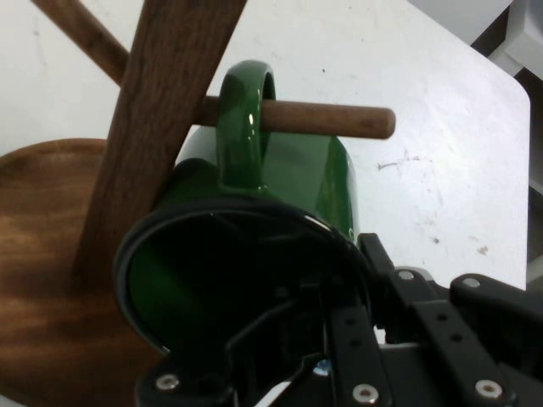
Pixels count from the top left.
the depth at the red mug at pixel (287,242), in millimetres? not visible
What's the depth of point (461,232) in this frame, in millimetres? 403
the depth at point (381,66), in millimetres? 472
